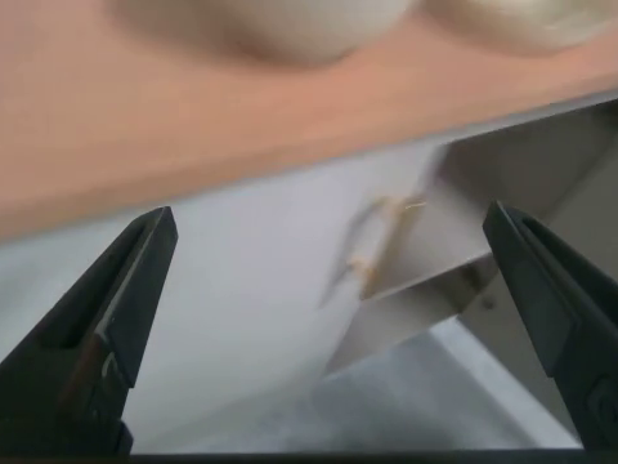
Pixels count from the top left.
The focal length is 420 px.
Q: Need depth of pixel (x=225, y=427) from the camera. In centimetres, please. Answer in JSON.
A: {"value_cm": 74.1}
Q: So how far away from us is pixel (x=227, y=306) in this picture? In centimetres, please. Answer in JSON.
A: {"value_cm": 31.7}
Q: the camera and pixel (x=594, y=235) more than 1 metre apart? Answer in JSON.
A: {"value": false}
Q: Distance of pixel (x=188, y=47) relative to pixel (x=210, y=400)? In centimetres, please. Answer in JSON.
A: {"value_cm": 45.5}
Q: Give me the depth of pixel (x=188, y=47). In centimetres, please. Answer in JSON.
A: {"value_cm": 18.9}
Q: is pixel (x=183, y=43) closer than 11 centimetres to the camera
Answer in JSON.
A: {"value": false}
